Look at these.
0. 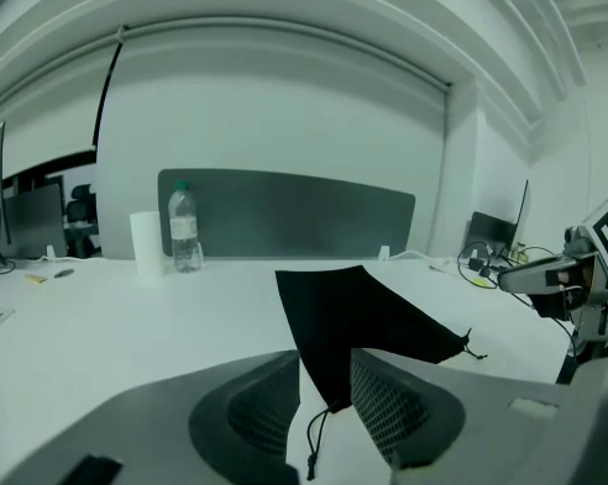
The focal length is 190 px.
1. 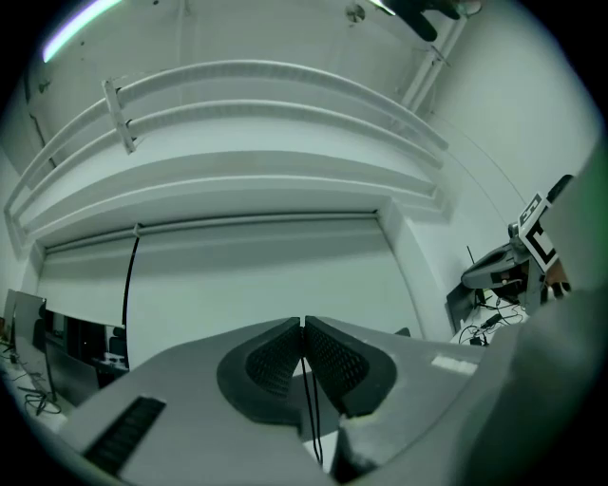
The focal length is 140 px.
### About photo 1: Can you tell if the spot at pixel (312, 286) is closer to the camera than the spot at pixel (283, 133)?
Yes.

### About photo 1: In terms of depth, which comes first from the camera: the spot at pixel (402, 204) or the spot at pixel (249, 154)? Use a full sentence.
Looking at the spot at pixel (402, 204) and the spot at pixel (249, 154), the camera sits closer to the spot at pixel (249, 154).

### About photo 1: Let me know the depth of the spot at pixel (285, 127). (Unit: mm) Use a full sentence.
The spot at pixel (285, 127) is at a depth of 944 mm.

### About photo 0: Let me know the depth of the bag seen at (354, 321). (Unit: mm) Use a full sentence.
Along the camera's viewing axis, the bag seen at (354, 321) is 280 mm out.

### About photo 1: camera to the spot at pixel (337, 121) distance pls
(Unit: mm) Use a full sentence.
The distance between the lens and the spot at pixel (337, 121) is 631 mm.

